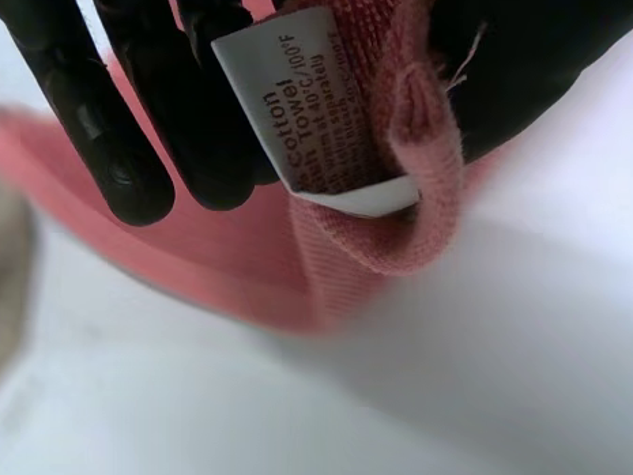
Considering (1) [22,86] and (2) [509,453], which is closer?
(2) [509,453]

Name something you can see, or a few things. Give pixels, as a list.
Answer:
- white care label (309, 102)

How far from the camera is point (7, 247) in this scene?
0.258m

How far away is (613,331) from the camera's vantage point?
174 mm

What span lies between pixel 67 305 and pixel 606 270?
22.6 cm

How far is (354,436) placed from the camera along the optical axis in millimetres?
187

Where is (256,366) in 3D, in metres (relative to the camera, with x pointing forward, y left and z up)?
(0.206, 0.023, -0.050)

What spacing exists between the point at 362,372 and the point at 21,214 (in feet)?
0.658

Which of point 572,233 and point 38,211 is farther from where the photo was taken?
point 38,211

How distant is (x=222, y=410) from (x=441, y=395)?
0.267 feet

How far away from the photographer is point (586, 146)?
0.654ft

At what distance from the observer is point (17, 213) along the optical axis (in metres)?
0.273

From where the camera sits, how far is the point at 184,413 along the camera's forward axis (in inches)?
8.21

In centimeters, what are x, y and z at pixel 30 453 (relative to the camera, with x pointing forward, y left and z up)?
(22.4, 12.2, -9.3)

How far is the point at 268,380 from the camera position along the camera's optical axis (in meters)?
0.203

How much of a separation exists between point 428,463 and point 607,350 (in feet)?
0.218

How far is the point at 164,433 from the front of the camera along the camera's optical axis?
20.8 centimetres

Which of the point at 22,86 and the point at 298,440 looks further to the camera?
the point at 22,86
